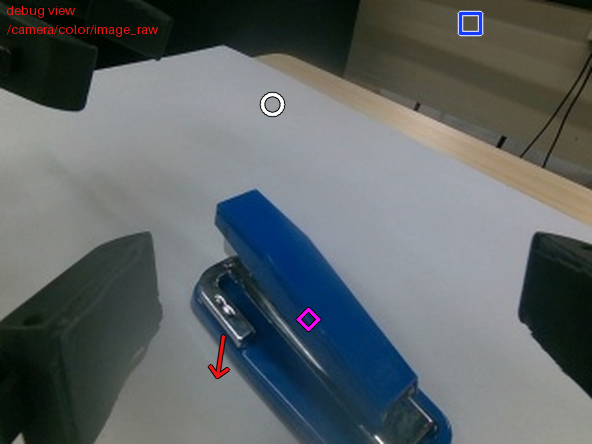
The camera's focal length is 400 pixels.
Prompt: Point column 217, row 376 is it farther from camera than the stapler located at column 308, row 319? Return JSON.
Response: {"estimate": true}

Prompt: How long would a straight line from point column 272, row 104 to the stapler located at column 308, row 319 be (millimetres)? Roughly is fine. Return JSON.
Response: {"estimate_mm": 298}

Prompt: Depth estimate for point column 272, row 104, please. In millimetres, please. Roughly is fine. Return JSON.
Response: {"estimate_mm": 406}

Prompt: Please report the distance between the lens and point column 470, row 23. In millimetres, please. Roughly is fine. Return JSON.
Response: {"estimate_mm": 1230}

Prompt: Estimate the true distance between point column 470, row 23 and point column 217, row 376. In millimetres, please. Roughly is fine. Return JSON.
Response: {"estimate_mm": 1380}

